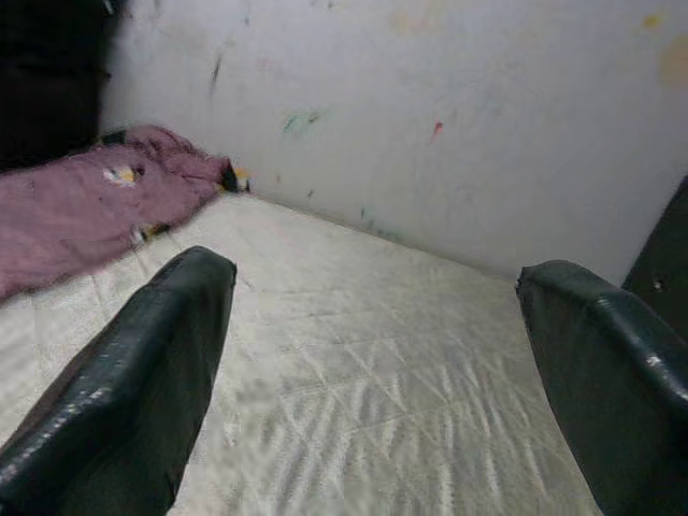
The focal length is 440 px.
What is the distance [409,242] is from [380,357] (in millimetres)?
676

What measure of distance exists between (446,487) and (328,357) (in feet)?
0.942

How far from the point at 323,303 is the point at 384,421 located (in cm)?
33.4

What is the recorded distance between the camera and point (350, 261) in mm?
1198

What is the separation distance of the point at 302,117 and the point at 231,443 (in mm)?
1063

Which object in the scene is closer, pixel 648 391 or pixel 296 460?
pixel 648 391

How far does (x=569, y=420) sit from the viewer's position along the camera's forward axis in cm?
8.5

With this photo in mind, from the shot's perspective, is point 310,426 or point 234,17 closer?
point 310,426

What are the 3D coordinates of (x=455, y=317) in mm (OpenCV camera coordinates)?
(270, 158, 1061)

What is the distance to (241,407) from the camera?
24.55 inches

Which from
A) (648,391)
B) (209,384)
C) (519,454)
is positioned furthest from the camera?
(519,454)

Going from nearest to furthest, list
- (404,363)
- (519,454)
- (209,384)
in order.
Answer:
(209,384) < (519,454) < (404,363)

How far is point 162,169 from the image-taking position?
133.7 centimetres

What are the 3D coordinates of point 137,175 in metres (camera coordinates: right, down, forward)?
(-0.580, -0.215, 1.226)

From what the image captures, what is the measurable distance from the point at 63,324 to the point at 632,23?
1.470 metres

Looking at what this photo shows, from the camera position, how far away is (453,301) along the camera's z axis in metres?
1.144

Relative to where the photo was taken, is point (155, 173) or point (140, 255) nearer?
point (140, 255)

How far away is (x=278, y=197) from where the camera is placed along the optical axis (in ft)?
4.858

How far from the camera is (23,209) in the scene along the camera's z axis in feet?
3.055

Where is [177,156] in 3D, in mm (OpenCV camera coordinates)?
(-530, -306, 1396)

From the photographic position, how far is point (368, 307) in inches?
38.96

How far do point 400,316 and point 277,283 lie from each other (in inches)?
11.29

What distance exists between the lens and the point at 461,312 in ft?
3.599
